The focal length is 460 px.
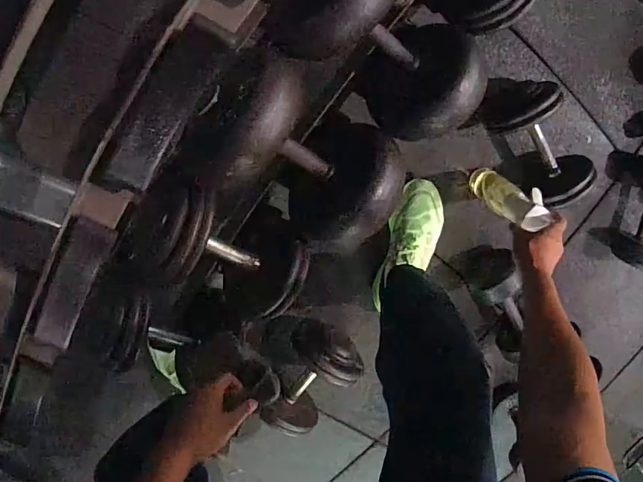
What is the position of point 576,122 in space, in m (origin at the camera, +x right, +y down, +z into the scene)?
(0.584, -0.289, 0.917)

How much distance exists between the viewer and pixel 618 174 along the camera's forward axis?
952 millimetres

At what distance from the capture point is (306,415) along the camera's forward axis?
993 millimetres

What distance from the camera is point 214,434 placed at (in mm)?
507

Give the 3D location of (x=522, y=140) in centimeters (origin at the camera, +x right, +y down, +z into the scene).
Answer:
(43.5, -23.0, 92.1)

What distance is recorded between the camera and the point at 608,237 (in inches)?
39.59

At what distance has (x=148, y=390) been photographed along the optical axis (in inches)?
40.89

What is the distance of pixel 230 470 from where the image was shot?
121.1 centimetres

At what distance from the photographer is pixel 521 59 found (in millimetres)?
868

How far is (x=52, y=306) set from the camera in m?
0.411

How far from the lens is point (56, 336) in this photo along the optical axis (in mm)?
409
